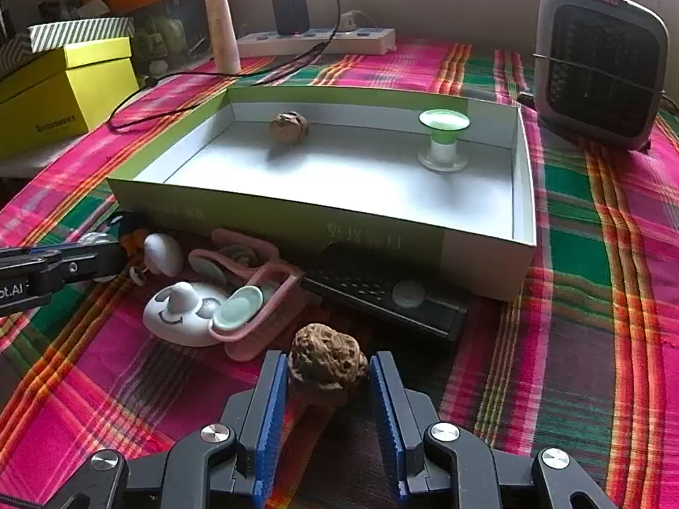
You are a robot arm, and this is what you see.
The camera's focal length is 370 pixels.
[INFO] required jaw opening for the walnut at pixel [328, 364] (millimetres): 26
[INFO] the walnut at pixel [328, 364]-the round lime-green lid at pixel [446, 124] closer to camera: walnut
